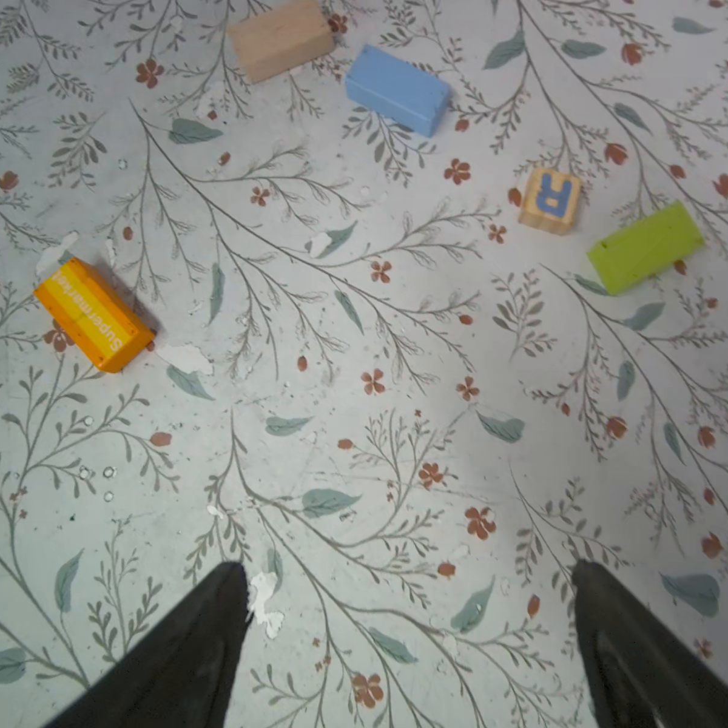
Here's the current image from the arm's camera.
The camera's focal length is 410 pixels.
If you removed whichever of the orange block seen at (82, 301) or the plain tan block seen at (284, 36) is further right in the image, which would remain?
[a] the orange block
[b] the plain tan block
Answer:
[a] the orange block
Reading the image from its top edge downward, does the orange block seen at (82, 301) come before the plain tan block seen at (284, 36)?
[a] no
[b] yes
Answer:
[a] no
